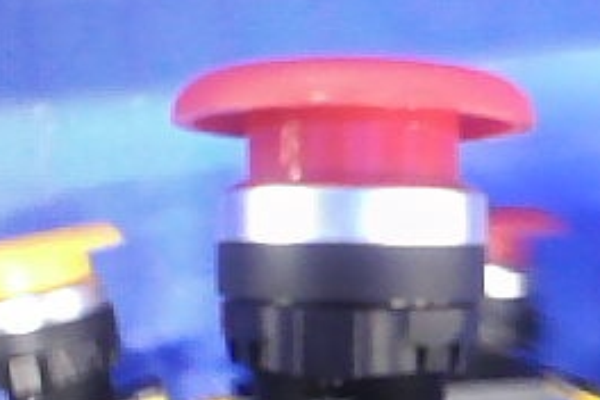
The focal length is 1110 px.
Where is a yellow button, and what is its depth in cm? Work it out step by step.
Pixel: (7, 269)
Edges: (22, 237), (33, 293)
Span in pixels = sqrt((33 - 22)^2 + (293 - 237)^2) = 57 px
True span ≈ 1.2 cm
Depth = focal length * true span / span in pixels = 1110 * 1.2 / 57 = 23.4 cm
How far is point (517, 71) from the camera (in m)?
0.277
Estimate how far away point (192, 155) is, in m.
0.265
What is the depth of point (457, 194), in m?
0.110
